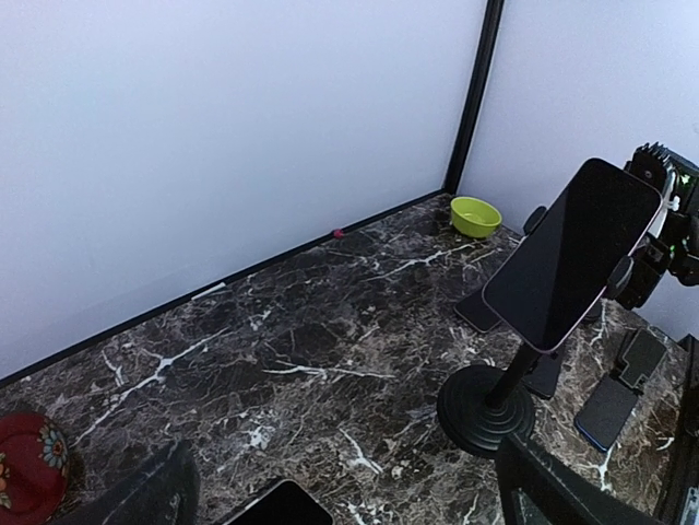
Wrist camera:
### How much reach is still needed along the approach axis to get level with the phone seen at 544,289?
About 13.9 centimetres.

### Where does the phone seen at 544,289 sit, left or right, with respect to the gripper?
right

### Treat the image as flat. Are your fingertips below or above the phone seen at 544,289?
Below.

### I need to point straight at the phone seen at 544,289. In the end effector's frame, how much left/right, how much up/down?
Right by 13.4 centimetres and down by 2.0 centimetres.

